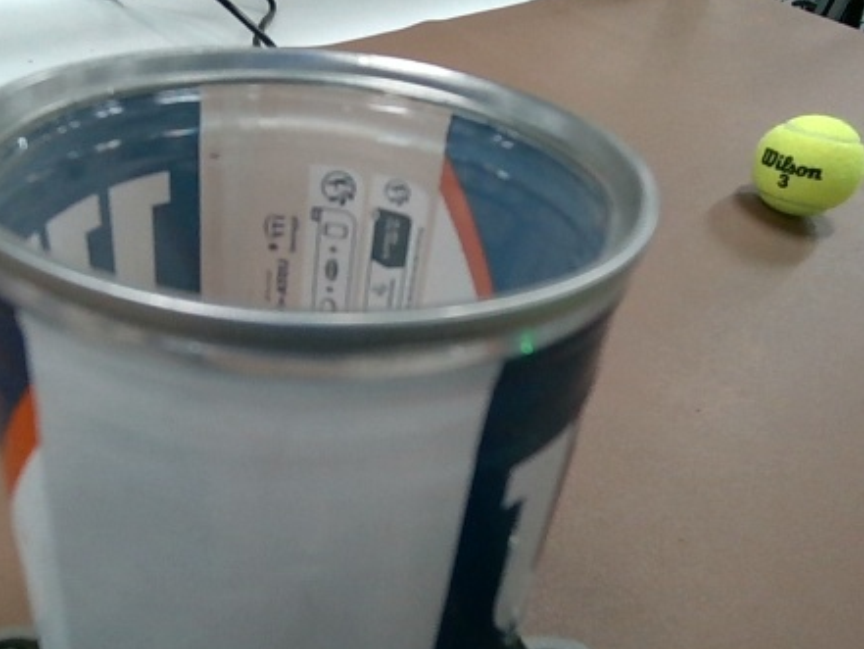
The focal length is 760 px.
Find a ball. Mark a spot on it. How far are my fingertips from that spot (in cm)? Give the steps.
Where the fingertips would meet: at (291, 617), depth ≈ 16.4 cm
Ball: at (810, 165), depth ≈ 49.4 cm
Forward = object depth - fingertip depth = 49.4 - 16.4 = 33.0 cm
Right of the fingertips ≈ 31.9 cm
Down from the fingertips ≈ -17.0 cm
Distance = √(forward² + right² + down²) = √(33.0² + 31.9² + (-17.0)²) = 48.9 cm
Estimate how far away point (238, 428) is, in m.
0.07
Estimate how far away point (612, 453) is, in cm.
33.7
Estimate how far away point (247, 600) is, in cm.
8.2
